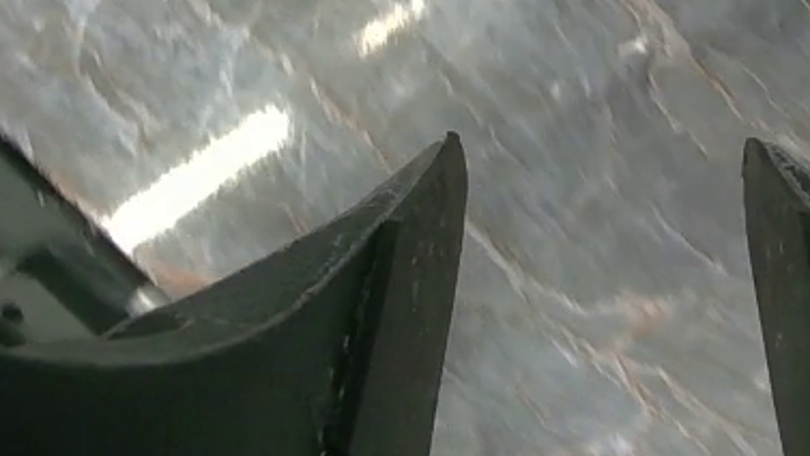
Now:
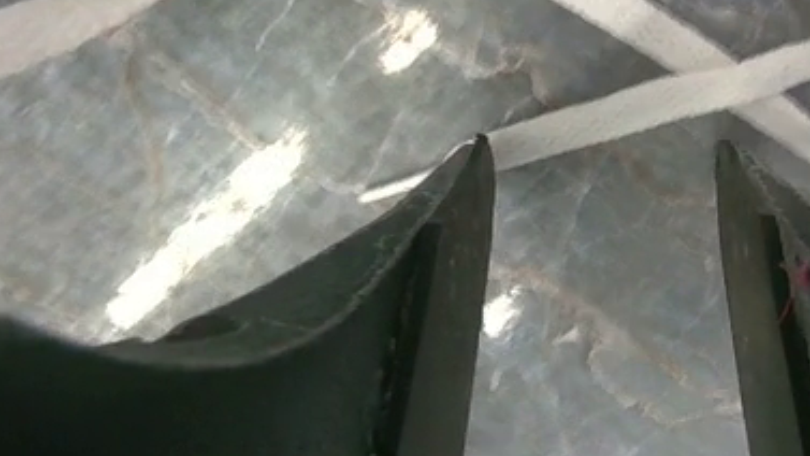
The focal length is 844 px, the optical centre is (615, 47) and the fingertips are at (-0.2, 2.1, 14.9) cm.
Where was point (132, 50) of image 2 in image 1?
out of view
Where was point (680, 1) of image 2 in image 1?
out of view
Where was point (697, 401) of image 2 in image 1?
[743, 130]
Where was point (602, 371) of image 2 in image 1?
[660, 88]
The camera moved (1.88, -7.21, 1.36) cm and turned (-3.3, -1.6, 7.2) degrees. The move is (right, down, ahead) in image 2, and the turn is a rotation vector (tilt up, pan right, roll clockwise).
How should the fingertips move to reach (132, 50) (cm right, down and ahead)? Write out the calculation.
Match in image 1: out of view, so can't triangulate
Depth ~ 14.9 cm
Right of the camera = (x - centre x) * depth / focal length = (132 - 615) * 14.9 / 844 = -8.5 cm
Down from the camera = (y - centre y) * depth / focal length = (50 - 47) * 14.9 / 844 = 0.1 cm
Offset = (right, down, depth) - fingertips = (-8.5, 0.1, 14.9) - (-0.2, 2.1, 14.9) = (-8.3, -2.0, 0.0) cm
Is that point where the fingertips would close? no
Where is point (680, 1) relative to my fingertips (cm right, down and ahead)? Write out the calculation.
Match in image 1: out of view, so can't triangulate
Depth ~ 13.9 cm
Right of the camera = (x - centre x) * depth / focal length = (680 - 615) * 13.9 / 844 = 1.1 cm
Down from the camera = (y - centre y) * depth / focal length = (1 - 47) * 13.9 / 844 = -0.8 cm
Offset = (right, down, depth) - fingertips = (1.1, -0.8, 13.9) - (-0.2, 2.1, 14.9) = (1.3, -2.9, -1.0) cm
Is that point where the fingertips would close? no
